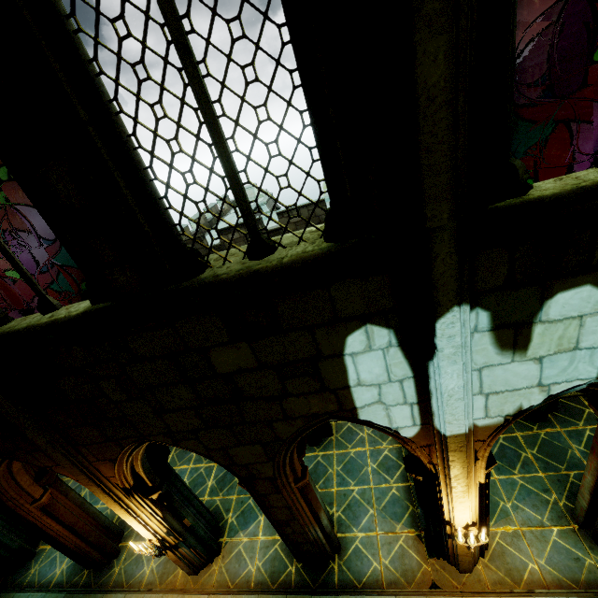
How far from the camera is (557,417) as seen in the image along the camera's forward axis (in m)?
7.66

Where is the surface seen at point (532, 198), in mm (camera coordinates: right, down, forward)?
(1844, -795, 2365)

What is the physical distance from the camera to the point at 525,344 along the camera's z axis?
3.13 m

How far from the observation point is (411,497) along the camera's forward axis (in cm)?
711

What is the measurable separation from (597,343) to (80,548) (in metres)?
11.0

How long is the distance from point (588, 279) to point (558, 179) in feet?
3.16

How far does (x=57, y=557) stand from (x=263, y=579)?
6380 millimetres

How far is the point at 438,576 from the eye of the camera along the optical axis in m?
5.85

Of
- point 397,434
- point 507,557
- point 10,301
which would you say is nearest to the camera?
point 397,434

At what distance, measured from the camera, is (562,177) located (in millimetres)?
2543

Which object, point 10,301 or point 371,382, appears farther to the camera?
point 10,301

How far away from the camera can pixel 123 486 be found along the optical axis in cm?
548

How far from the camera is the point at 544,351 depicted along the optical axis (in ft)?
10.4

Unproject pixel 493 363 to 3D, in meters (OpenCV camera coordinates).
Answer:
(2.15, 0.72, 3.31)

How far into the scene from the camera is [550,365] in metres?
3.25

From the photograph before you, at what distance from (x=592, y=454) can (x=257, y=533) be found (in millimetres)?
7175

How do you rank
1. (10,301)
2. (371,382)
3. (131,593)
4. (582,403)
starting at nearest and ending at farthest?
(371,382) < (10,301) < (131,593) < (582,403)

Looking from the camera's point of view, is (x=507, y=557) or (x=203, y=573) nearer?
(x=507, y=557)

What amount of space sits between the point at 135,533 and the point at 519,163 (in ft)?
38.0

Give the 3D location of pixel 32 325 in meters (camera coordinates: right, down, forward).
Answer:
(-3.11, 0.31, 3.48)

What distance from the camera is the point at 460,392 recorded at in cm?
337

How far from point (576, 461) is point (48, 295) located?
10.5 metres

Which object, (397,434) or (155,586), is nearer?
(397,434)
